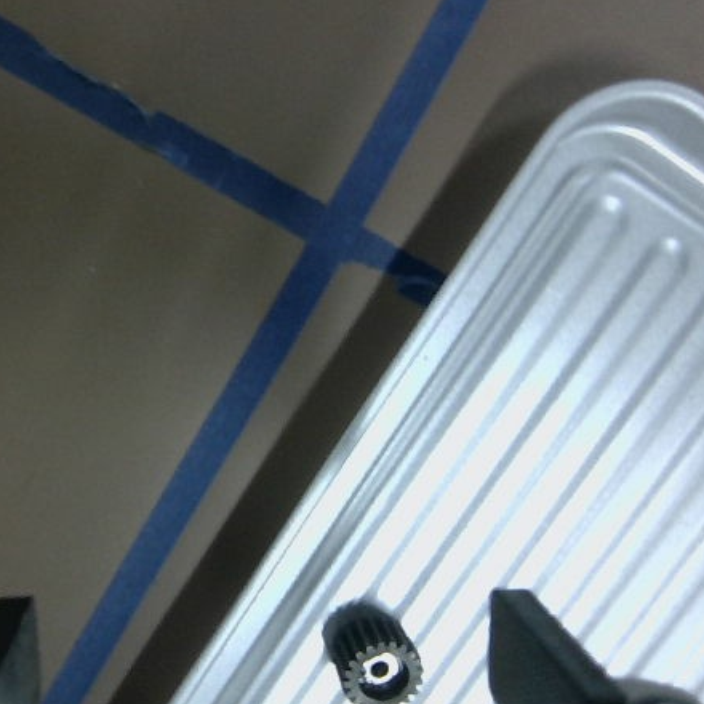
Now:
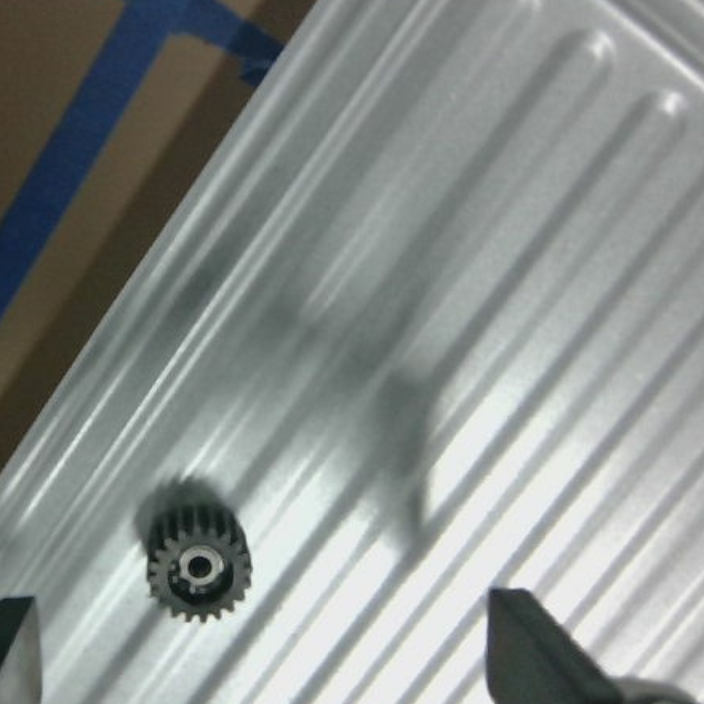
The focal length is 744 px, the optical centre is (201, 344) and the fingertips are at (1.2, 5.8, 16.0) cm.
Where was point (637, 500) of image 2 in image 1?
out of view
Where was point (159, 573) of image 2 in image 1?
[352, 679]
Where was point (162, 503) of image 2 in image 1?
[343, 617]
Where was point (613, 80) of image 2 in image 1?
[689, 274]
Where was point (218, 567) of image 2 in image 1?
[394, 667]
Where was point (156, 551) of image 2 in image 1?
[348, 661]
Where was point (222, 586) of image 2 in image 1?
[400, 683]
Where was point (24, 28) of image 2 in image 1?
[227, 266]
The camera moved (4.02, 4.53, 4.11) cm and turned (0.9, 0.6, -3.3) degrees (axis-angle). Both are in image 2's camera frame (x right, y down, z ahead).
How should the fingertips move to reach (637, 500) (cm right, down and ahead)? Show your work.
Same point in image 1: out of view, so can't triangulate
Depth by eye: about 16.4 cm
Right of the camera = (x - centre x) * depth / focal length = (637 - 201) * 16.4 / 744 = 9.6 cm
Down from the camera = (y - centre y) * depth / focal length = (500 - 344) * 16.4 / 744 = 3.4 cm
From the fingertips = (right, down, depth) - fingertips = (9.6, 3.4, 16.4) - (1.2, 5.8, 16.0) = (8.4, -2.4, 0.4) cm
Between the fingers? no
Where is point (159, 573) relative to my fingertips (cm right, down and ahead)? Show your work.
Same point in image 1: (352, 679)
Lens distortion: small
Corrected for the turn = (352, 679) rotated by (-0.9, -0.6, 3.3) degrees = (325, 700)
Shift in x = 325 - 159 = 166 px
Pixels from centre = 325 - 201 = 124 px
Depth = (focal length * move right - pixels from centre * move ahead) / shift = (744 * 4.02 - 124 * 4.11) / 166 = (2990.88 - 509.64) / 166 = 2481.24 / 166 = 14.9 cm
Right of the camera = (x - centre x) * depth / focal length = (159 - 201) * 14.9 / 744 = -0.8 cm
Down from the camera = (y - centre y) * depth / focal length = (573 - 344) * 14.9 / 744 = 4.6 cm
From the fingertips = (right, down, depth) - fingertips = (-0.8, 4.6, 14.9) - (1.2, 5.8, 16.0) = (-2.0, -1.2, -1.1) cm
Between the fingers? maybe
